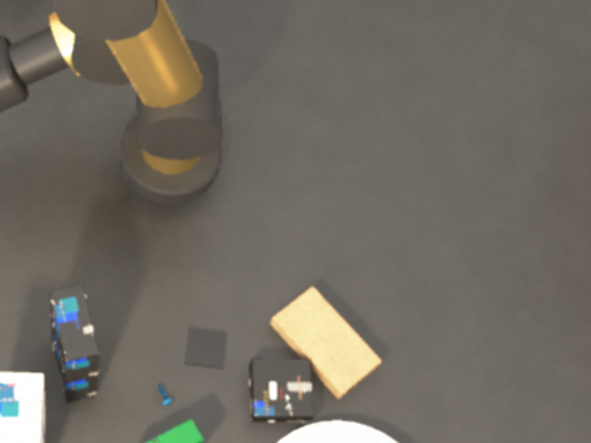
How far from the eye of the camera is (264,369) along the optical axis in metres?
1.538

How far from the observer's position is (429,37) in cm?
185.9

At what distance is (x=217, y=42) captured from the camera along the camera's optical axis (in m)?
1.788

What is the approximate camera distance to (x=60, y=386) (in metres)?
1.508

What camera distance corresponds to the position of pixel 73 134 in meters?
1.676

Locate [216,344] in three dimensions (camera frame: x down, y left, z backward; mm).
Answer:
(162, 105, -1567)

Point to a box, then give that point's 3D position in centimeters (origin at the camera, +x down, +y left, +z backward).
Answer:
(280, 390), at (21.7, 2.0, -152.9)

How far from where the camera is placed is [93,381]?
1.454m

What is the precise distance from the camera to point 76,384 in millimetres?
1446

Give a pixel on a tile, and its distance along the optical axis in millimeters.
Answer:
(206, 347), 1563 millimeters

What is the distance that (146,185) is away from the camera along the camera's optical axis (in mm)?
1621
